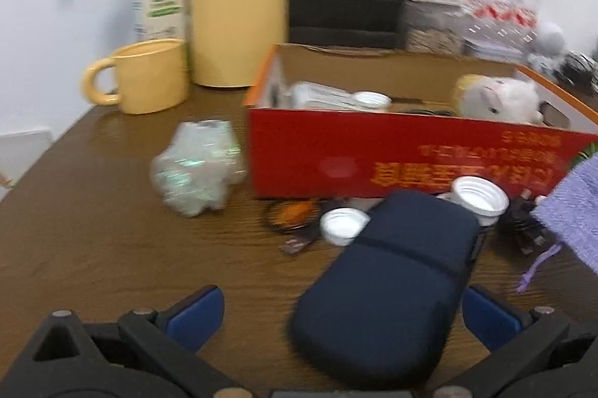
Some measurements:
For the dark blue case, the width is 2.7 inches.
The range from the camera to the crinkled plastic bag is 8.9 inches.
